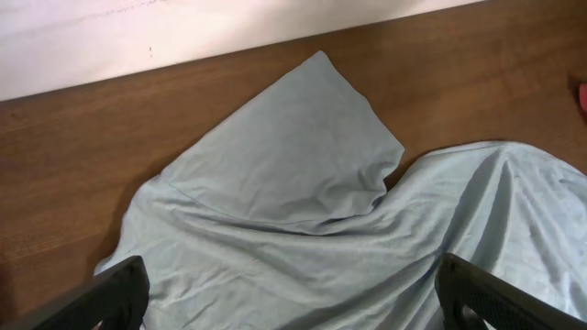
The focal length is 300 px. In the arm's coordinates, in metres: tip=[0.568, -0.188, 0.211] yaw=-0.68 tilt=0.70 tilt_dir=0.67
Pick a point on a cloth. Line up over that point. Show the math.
Cloth: at (278, 241)
Going straight down, the gripper lands at: (252, 245)
Gap right in the picture ≈ 0.026 m
Gap up in the picture ≈ 0.004 m
Picture right, in the arm's axes = (cos(yaw), sin(yaw)) = (cos(-0.68), sin(-0.68)) = (0.778, -0.629)
Picture up, in the arm's axes = (-sin(yaw), cos(yaw)) = (0.629, 0.778)
Move = gap right * picture right + gap up * picture up = 0.026 * (0.778, -0.629) + 0.004 * (0.629, 0.778) = (0.023, -0.013) m
Target = tip + move = (0.568, -0.188) + (0.023, -0.013) = (0.591, -0.201) m
Distance to move = sqrt(0.023^2 + (-0.013)^2) = 0.026 m
Lined up before moving (within 0.02 m)? 0.026 >= 0.02, so no
